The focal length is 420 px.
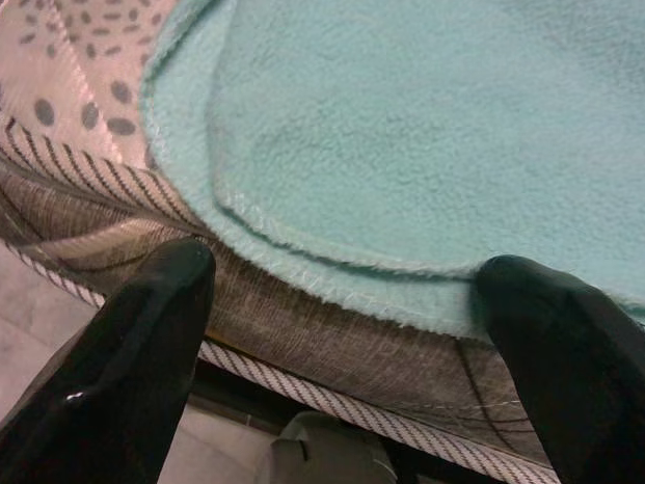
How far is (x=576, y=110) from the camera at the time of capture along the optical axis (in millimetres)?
124

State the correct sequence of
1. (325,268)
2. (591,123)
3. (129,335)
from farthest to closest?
(591,123) → (325,268) → (129,335)

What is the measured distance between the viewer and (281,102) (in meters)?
0.115

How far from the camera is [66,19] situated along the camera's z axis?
0.131 metres

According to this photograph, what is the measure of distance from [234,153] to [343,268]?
41 millimetres

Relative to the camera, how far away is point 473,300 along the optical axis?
0.106 m

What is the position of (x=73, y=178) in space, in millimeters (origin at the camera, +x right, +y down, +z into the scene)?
(-68, -18, 115)

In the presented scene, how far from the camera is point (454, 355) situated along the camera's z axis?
0.388ft

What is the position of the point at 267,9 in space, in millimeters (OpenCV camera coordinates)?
(-16, -70, 125)

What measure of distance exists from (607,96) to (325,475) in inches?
8.55

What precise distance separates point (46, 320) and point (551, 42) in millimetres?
612

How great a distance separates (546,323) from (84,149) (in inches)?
4.73

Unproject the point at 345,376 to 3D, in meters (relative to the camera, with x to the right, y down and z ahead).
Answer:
(0.008, 0.045, 0.140)

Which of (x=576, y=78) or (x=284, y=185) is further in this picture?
(x=576, y=78)

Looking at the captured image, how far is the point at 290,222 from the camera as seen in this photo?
4.09 inches

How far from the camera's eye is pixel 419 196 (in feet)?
0.364

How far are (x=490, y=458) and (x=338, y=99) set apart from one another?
14.5 centimetres

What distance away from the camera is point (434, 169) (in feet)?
0.373

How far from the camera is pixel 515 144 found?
118 mm

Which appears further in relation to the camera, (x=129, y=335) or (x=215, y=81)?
(x=215, y=81)

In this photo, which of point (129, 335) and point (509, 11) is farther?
point (509, 11)

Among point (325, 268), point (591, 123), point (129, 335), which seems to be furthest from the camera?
point (591, 123)

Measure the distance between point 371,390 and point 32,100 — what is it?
0.138 m
